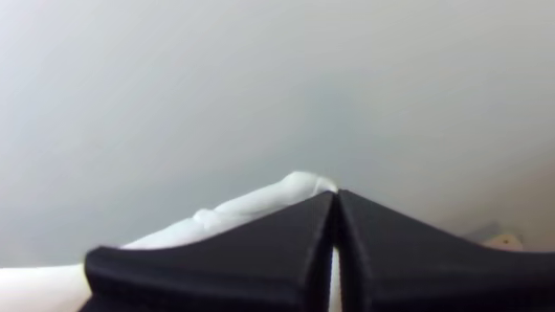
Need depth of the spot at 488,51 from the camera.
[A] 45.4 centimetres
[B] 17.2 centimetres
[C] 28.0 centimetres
A
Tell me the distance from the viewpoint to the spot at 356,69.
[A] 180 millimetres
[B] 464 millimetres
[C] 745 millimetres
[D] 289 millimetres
B
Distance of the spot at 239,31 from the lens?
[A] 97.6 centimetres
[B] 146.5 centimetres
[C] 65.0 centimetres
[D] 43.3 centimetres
D
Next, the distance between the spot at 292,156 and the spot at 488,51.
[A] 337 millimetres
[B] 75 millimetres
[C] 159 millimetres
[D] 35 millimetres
A
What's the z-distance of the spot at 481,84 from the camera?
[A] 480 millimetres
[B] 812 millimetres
A
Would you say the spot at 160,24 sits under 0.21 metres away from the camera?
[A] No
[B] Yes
A
